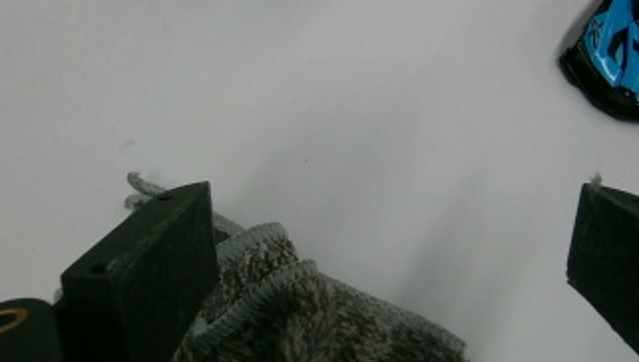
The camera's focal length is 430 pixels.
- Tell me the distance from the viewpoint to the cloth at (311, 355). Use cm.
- around 13.0 cm
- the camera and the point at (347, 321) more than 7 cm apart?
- yes
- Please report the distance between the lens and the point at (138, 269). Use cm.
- around 7.0 cm
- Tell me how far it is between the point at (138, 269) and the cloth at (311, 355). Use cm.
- around 7.6 cm
